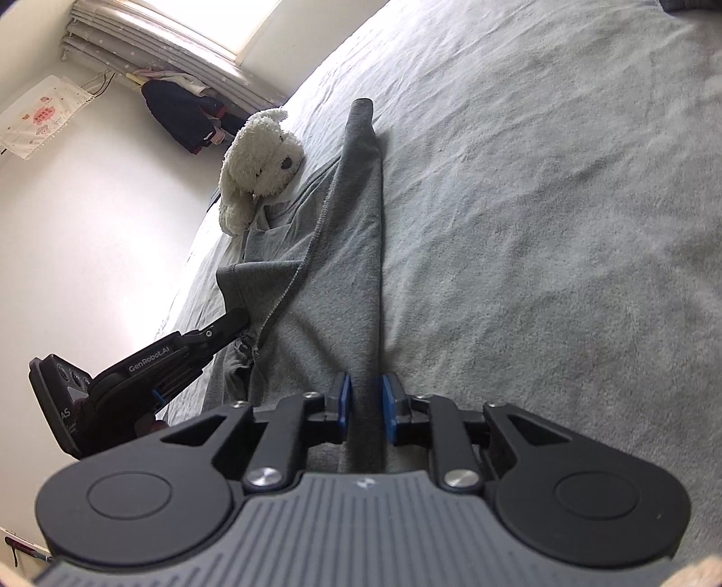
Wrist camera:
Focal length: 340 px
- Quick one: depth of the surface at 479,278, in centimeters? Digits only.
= 14.2
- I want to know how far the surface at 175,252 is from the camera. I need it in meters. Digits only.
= 1.889
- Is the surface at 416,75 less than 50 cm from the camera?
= Yes.
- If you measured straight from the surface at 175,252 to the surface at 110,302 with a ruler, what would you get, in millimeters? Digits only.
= 556
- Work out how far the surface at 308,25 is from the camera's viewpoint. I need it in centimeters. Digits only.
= 169.6
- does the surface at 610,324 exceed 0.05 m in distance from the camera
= Yes.
